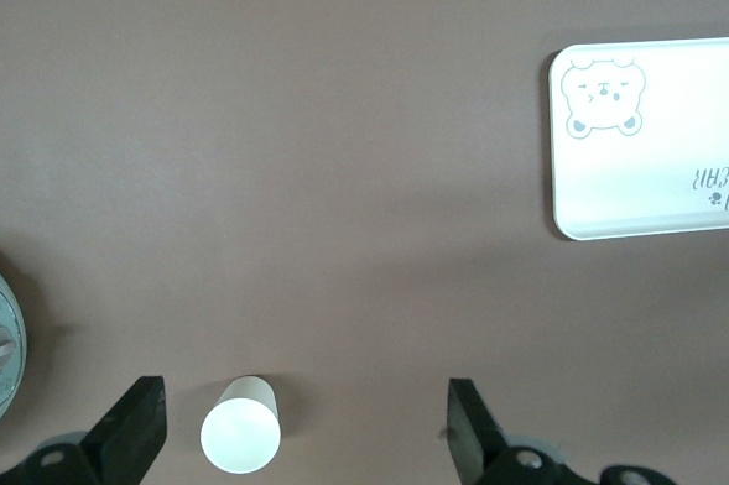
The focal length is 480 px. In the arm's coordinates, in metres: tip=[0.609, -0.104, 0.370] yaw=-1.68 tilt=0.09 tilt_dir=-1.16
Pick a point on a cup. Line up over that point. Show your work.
Cup: at (240, 431)
Where the gripper would land: (302, 265)
Gap right in the picture ≈ -0.063 m
Gap up in the picture ≈ -0.147 m
Picture right, in the arm's axes = (cos(yaw), sin(yaw)) = (cos(-1.68), sin(-1.68)) = (-0.109, -0.994)
Picture up, in the arm's axes = (-sin(yaw), cos(yaw)) = (0.994, -0.109)
Move = gap right · picture right + gap up · picture up = -0.063 · (-0.109, -0.994) + (-0.147) · (0.994, -0.109) = (-0.139, 0.079) m
Goal = tip + move = (0.609, -0.104) + (-0.139, 0.079) = (0.470, -0.025) m
Length of the move = √((-0.139)² + 0.079²) = 0.160 m
Lined up to begin with (within 0.02 m)? 0.160 ≥ 0.02, so no
